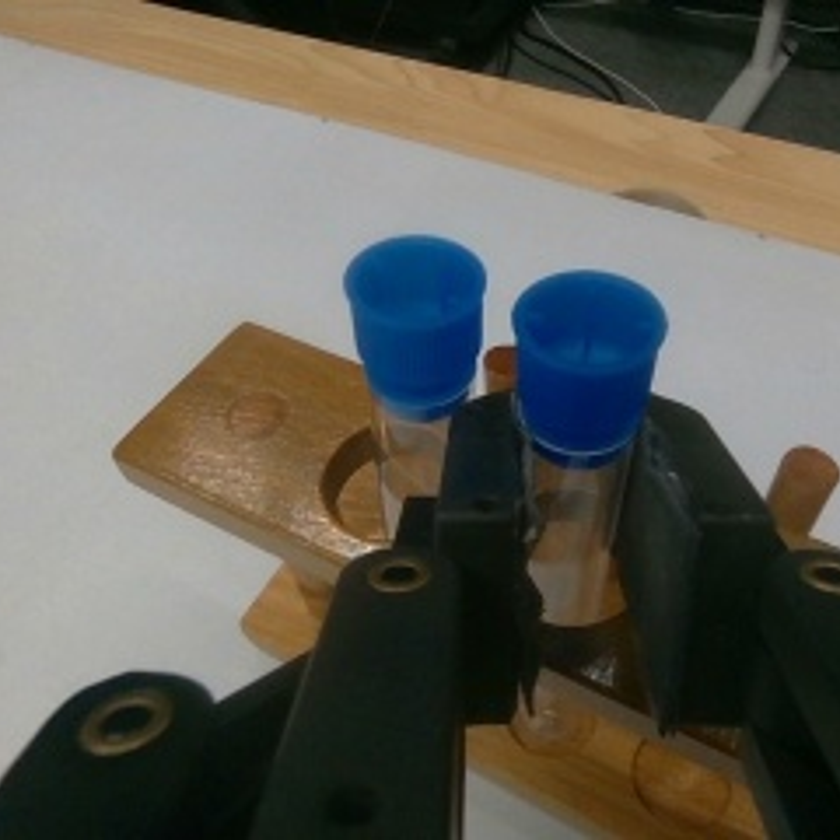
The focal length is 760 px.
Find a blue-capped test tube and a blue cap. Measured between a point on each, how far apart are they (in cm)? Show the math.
Blue-capped test tube: pixel (586, 316), depth ~ 7.5 cm
Blue cap: pixel (418, 278), depth ~ 7.5 cm
Offset across the image ~ 1.7 cm
Depth offset = 7.5 - 7.5 = 0.0 cm
Straight-line distance = sqrt(offset across the image**2 + depth offset**2) = sqrt(1.7**2 + 0.0**2) = 1.7 cm
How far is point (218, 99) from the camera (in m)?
0.36
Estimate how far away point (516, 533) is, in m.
0.07
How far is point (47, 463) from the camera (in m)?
0.23
